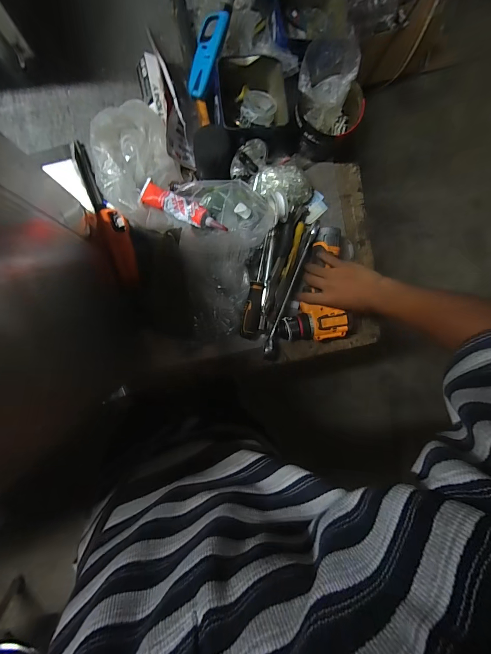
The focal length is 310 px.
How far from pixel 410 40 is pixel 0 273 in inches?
71.35

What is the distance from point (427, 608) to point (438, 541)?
1.31 inches

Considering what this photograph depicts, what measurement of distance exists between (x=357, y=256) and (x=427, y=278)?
1157 mm

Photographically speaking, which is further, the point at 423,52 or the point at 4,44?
the point at 423,52

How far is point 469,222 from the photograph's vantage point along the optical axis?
5.150 ft

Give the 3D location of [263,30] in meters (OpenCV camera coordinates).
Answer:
(0.032, -0.537, 0.556)

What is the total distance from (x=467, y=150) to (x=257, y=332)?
67.11 inches

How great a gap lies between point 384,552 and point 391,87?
176.6 cm

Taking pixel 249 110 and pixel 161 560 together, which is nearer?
pixel 161 560

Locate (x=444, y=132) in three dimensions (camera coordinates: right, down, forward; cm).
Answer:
(102.3, -100.5, 158.0)

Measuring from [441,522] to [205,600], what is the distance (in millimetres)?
171

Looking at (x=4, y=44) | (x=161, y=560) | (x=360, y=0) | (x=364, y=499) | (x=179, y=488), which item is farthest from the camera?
(x=360, y=0)

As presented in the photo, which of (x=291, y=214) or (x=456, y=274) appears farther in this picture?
(x=456, y=274)

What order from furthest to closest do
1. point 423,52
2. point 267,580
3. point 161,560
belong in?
1. point 423,52
2. point 161,560
3. point 267,580

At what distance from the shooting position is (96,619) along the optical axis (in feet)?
0.790

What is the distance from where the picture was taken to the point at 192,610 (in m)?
0.220

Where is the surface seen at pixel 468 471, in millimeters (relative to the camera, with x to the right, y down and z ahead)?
(150, 97, 206)

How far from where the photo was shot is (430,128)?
1593mm

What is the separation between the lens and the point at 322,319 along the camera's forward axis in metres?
0.578

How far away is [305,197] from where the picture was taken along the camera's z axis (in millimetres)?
595

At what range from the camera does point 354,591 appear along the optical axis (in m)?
0.192

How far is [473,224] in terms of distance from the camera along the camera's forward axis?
1.572m

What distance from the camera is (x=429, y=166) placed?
1596 mm
